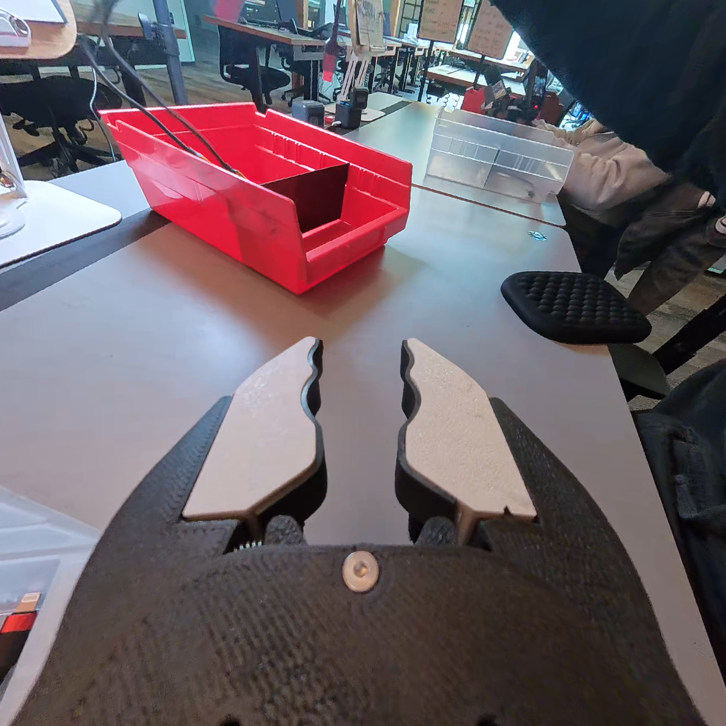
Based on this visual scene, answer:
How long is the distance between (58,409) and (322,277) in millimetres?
239

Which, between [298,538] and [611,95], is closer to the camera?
[298,538]

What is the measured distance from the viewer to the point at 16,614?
0.469 feet

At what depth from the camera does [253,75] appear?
269.4 cm

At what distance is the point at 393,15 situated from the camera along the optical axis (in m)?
4.905

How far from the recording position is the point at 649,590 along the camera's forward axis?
0.193 metres

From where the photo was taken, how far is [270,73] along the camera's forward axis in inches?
115.61

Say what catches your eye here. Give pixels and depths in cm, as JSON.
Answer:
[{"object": "table", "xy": [118, 353], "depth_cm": 25.0}]

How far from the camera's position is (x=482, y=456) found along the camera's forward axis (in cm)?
7.4

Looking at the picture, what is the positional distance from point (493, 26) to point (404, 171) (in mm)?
2362

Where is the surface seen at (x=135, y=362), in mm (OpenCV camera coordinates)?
(-185, 0, 247)

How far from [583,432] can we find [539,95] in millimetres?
1000

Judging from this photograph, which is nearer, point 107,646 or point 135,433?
point 107,646

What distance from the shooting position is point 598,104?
11.89 inches

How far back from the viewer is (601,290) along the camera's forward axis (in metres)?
0.412

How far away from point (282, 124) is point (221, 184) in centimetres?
23.8

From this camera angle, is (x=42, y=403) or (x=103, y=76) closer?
(x=42, y=403)

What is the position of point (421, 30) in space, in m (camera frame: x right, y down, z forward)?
(0.339, -1.940, 1.779)
